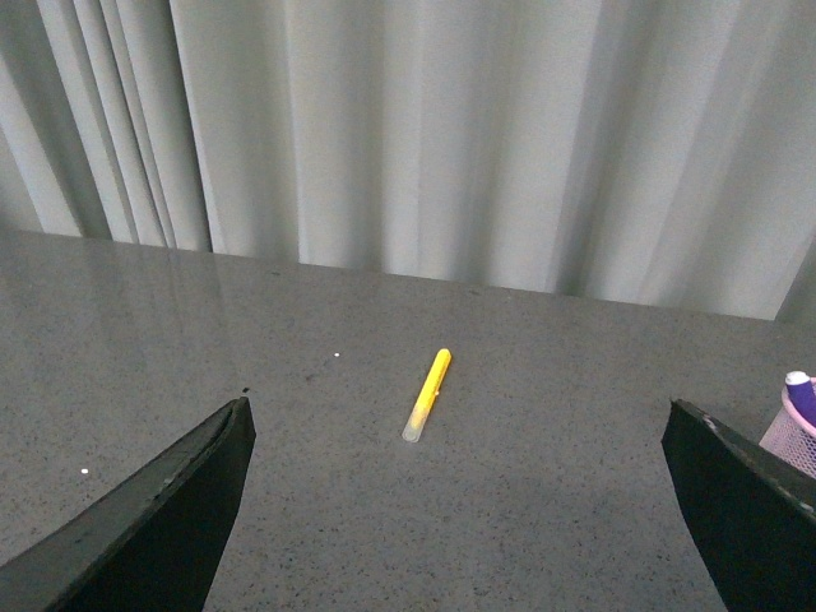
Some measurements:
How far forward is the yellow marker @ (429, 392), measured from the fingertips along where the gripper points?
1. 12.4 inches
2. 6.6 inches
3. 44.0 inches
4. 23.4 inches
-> 1. 12.4 inches
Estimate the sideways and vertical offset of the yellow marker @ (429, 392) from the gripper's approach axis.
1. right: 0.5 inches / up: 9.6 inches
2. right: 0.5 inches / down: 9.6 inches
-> 2. right: 0.5 inches / down: 9.6 inches
